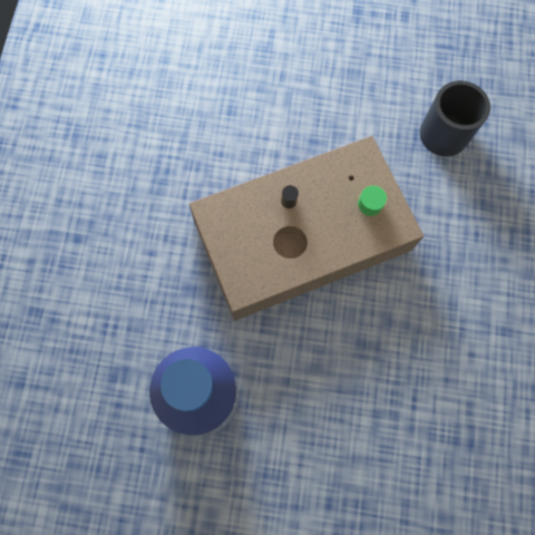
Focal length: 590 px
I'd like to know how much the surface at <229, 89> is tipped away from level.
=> around 0°
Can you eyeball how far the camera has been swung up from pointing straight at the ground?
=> around 16°
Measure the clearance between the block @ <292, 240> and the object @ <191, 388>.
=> around 1.5 inches
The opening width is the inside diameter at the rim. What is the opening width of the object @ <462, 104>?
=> around 1.5 inches
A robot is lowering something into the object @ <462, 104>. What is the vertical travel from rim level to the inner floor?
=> around 1.9 inches
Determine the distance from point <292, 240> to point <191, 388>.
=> around 7.2 inches
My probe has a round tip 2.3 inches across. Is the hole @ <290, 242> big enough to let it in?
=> no
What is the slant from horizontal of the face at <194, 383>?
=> around 0°
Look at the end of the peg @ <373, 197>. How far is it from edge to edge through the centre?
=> around 0.8 inches
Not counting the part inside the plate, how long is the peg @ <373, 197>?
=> around 0.6 inches
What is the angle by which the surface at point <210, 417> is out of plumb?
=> around 30°
